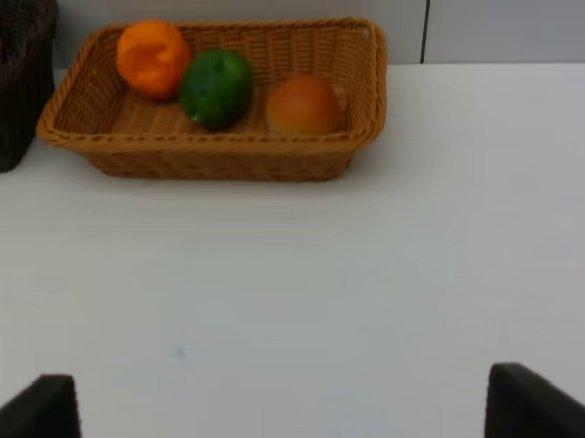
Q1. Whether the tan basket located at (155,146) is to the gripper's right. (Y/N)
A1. N

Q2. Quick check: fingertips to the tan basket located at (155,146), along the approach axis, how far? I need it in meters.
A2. approximately 0.386 m

